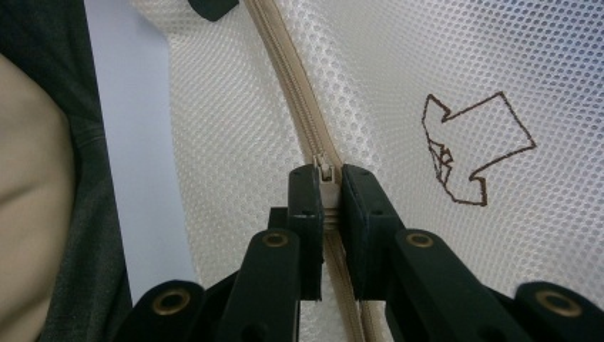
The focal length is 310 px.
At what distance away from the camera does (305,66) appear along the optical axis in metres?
0.107

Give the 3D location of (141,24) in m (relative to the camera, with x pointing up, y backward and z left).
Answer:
(0.084, -0.177, 0.092)

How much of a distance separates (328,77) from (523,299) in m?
0.080

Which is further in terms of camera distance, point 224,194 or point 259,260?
point 224,194

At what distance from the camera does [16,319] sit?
0.193 meters

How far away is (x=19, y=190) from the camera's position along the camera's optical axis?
0.662 ft

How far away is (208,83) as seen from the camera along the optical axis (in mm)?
135

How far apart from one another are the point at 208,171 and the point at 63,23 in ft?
0.815

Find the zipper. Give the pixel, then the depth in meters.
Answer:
(299, 107), 0.104 meters

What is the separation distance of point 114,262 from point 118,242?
14mm

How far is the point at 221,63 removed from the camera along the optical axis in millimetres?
135

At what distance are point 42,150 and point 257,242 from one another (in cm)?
23.4

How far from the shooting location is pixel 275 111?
0.366ft

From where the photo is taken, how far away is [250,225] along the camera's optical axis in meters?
0.105

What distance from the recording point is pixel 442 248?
64mm

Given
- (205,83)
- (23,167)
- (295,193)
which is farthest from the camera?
(23,167)

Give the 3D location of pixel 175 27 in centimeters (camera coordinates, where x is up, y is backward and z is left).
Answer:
(7.6, -16.3, 6.7)

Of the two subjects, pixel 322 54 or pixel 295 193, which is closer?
pixel 295 193
